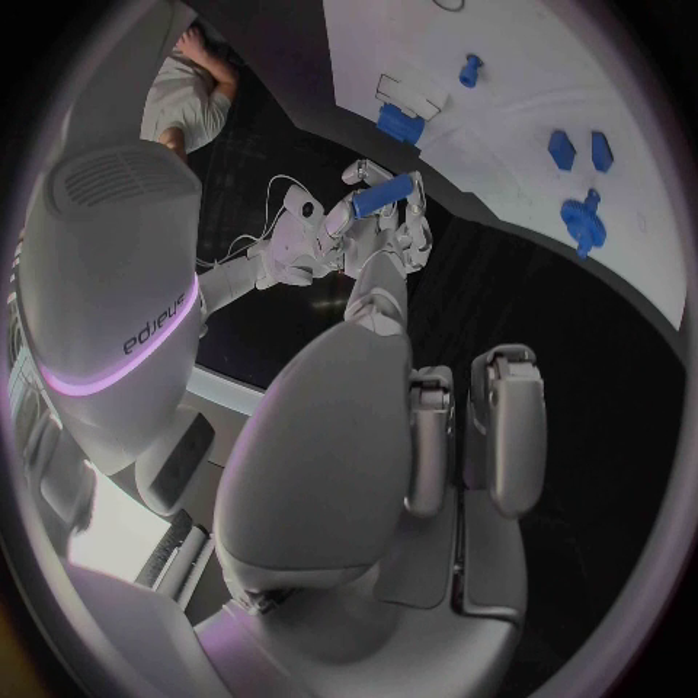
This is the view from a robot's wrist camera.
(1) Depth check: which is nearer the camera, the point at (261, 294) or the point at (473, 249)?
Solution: The point at (473, 249)
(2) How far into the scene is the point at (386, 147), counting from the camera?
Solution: Approximately 342 millimeters
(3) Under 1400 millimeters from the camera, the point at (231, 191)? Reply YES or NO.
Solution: YES
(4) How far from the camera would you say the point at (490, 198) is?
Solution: Approximately 254 millimeters
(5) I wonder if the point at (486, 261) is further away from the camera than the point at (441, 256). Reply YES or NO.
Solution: NO
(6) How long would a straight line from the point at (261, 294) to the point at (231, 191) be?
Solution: Approximately 543 millimeters
